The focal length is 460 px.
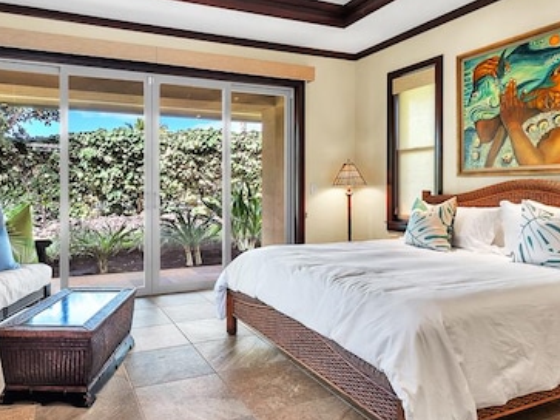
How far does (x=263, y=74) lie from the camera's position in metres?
4.91

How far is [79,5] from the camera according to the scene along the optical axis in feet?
12.7

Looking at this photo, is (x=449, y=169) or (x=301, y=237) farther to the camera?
(x=301, y=237)

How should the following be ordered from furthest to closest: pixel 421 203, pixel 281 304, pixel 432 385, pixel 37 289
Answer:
pixel 421 203, pixel 37 289, pixel 281 304, pixel 432 385

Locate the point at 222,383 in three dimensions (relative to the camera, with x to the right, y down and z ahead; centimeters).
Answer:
(-33, 97, 255)

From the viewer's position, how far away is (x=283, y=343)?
8.90ft

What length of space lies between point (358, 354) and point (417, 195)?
3140mm

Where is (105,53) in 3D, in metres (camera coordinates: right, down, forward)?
(-1.65, -1.48, 4.18)

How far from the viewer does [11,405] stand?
2219 millimetres

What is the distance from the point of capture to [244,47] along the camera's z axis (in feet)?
16.0

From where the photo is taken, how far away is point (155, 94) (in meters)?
4.54

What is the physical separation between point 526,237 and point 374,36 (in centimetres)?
289

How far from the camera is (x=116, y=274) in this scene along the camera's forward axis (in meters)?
4.48

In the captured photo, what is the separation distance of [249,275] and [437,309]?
4.85 feet

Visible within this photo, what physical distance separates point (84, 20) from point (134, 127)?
1.07 meters

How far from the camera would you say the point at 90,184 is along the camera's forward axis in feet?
14.1

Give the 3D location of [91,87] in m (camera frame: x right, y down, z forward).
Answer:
(-1.83, -1.19, 4.29)

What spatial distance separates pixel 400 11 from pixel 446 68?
2.23 feet

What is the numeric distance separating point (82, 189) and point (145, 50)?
1.48 m

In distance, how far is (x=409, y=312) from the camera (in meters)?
1.85

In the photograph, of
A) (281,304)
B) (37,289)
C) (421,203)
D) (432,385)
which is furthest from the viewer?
(421,203)

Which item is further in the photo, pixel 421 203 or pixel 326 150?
pixel 326 150
